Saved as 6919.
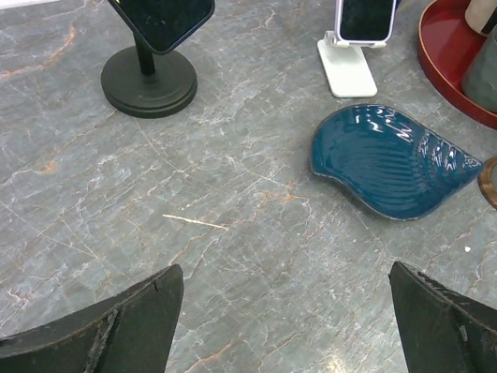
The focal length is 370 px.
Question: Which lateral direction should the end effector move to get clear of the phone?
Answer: Left.

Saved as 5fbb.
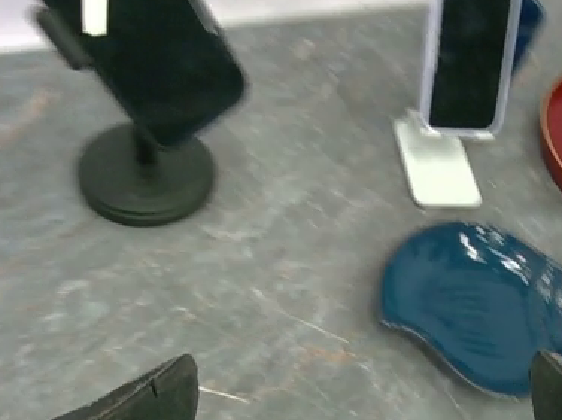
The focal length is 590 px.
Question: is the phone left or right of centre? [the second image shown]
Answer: Right.

